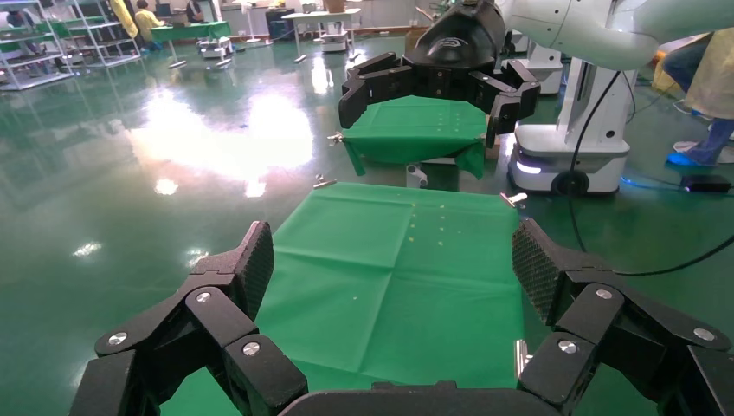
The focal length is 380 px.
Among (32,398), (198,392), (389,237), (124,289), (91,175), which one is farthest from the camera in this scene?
(91,175)

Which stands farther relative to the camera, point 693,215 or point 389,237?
point 693,215

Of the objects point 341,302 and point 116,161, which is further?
point 116,161

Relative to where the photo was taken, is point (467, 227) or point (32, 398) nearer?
point (467, 227)

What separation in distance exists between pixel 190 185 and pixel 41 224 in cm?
78.9

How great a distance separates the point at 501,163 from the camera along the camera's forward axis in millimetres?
2447

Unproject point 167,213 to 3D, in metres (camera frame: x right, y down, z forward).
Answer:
(-1.140, 0.006, 2.132)

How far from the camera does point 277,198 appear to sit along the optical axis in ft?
7.394

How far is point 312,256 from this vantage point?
83.5 cm

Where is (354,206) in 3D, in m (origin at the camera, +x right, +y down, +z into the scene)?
(-0.036, -0.016, 1.001)

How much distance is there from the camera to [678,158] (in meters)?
2.226

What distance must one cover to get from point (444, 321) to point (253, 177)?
205.3cm

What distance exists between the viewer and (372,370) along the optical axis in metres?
0.607

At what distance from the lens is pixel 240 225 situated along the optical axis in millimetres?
2028

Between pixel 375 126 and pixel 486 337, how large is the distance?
100.6 centimetres

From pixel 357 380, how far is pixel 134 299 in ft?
4.524

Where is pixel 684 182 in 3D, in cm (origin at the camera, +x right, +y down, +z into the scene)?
(173.8, -16.6, 205.0)

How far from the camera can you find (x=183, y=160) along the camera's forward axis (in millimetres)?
2707

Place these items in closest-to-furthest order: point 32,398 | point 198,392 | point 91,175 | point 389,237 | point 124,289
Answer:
1. point 198,392
2. point 389,237
3. point 32,398
4. point 124,289
5. point 91,175

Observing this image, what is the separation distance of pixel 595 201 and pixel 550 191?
220 mm

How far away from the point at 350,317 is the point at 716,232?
191.9cm

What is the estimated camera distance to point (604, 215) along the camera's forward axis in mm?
1827

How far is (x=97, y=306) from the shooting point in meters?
1.543
